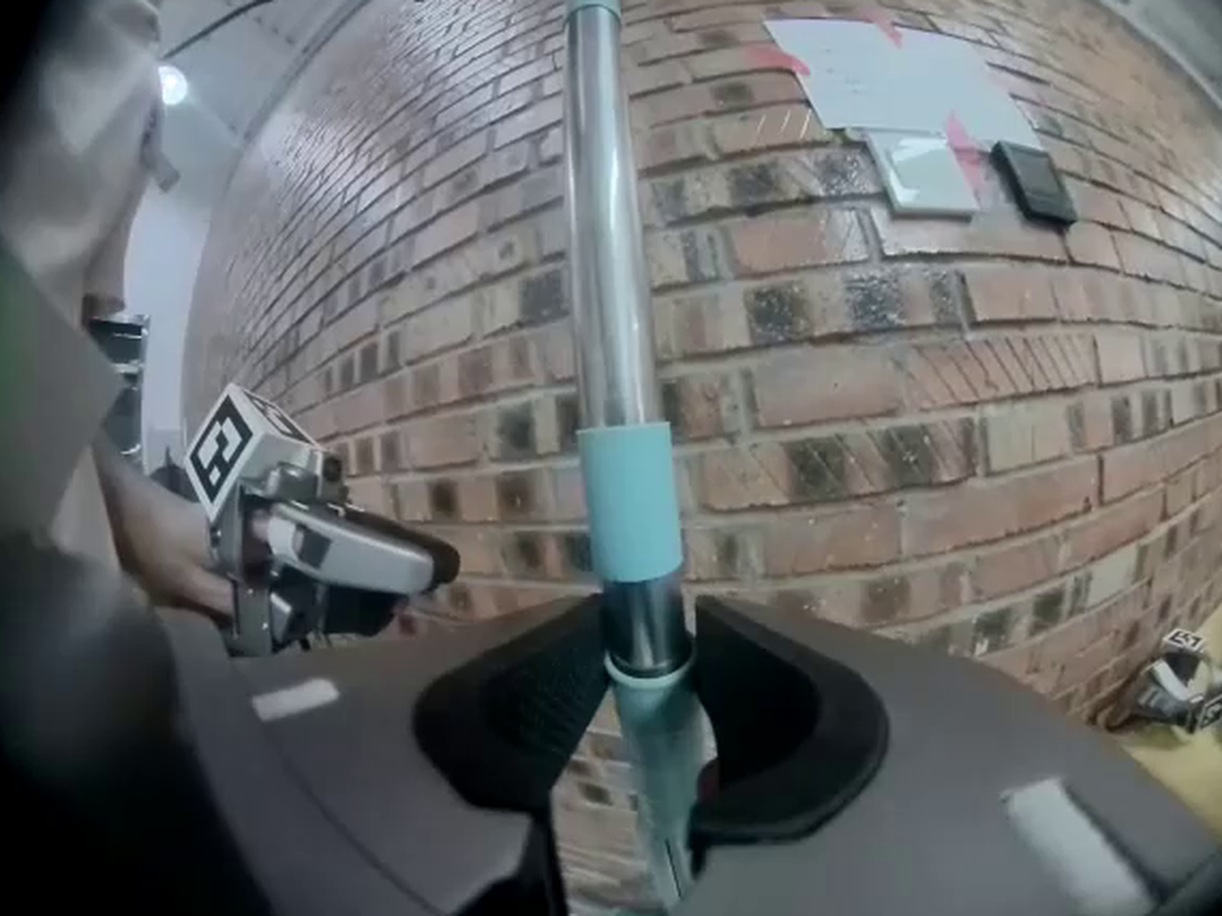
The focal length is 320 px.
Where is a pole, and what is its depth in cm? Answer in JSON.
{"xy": [623, 437], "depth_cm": 8.3}
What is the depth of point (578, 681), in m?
0.078
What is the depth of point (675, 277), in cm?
24.8
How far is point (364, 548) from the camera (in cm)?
12.9
